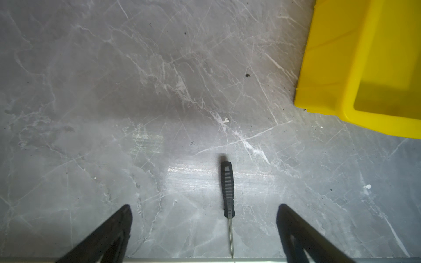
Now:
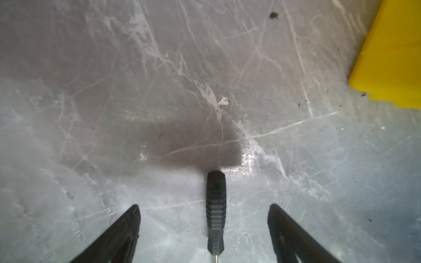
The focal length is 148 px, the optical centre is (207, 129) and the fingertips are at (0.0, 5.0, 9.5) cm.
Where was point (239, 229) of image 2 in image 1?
[244, 202]
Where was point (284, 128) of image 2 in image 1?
[262, 132]
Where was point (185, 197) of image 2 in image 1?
[208, 181]
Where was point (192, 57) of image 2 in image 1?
[208, 99]
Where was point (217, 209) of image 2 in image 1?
[228, 183]
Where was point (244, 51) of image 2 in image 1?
[234, 94]
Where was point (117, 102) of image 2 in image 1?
[168, 126]
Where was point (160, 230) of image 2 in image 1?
[192, 207]
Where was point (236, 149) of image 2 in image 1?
[236, 147]
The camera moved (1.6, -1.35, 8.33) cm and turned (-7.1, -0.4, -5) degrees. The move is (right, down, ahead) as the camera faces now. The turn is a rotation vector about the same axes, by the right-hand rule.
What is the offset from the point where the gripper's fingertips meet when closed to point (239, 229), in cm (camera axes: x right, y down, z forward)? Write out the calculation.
Same point in image 1: (244, 202)
Lens distortion: small
Without the rotation = (244, 202) rotated by (7.1, 0.4, 5) degrees = (238, 183)
Shift in y = 183 − 229 = -46 px
Pixels from centre = 183 − 129 = 54 px
Depth = (focal length × move down − pixels from centre × move ahead) / shift = (148 × (-1.35) − 54 × 8.33) / (-46) = (-199.8 − 449.82) / (-46) = -649.62 / (-46) = 14.1 cm
Right of the camera ≈ 3.1 cm
Down from the camera ≈ 8.9 cm
From the fingertips = (right, down, depth) − fingertips = (3.1, 8.9, 14.1) − (0.0, 5.0, 9.5) = (3.1, 3.9, 4.6) cm
Between the fingers? no
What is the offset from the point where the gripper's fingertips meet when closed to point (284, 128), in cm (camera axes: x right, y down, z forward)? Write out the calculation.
Same point in image 1: (262, 132)
Lens distortion: small
Without the rotation = (262, 132) rotated by (7.1, 0.4, 5) degrees = (264, 118)
Shift in x = 264 − 284 = -20 px
Pixels from centre = 264 − 207 = 57 px
Depth = (focal length × move right − pixels from centre × move ahead) / shift = (148 × 1.6 − 57 × 8.33) / (-20) = (236.8 − 474.81) / (-20) = -238.01 / (-20) = 11.9 cm
Right of the camera = (x − centre x) × depth / focal length = (284 − 207) × 11.9 / 148 = 6.2 cm
Down from the camera = (y − centre y) × depth / focal length = (128 − 129) × 11.9 / 148 = -0.1 cm
From the fingertips = (right, down, depth) − fingertips = (6.2, -0.1, 11.9) − (0.0, 5.0, 9.5) = (6.2, -5.1, 2.4) cm
Between the fingers? no
